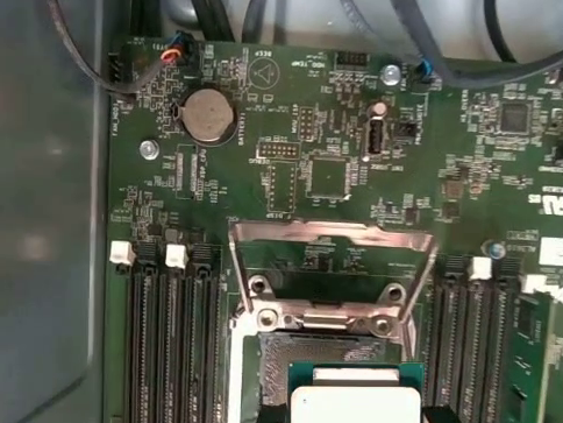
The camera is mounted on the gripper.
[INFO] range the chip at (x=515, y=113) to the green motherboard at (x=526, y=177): 2.7 centimetres.
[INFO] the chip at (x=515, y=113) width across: 1.2 centimetres.
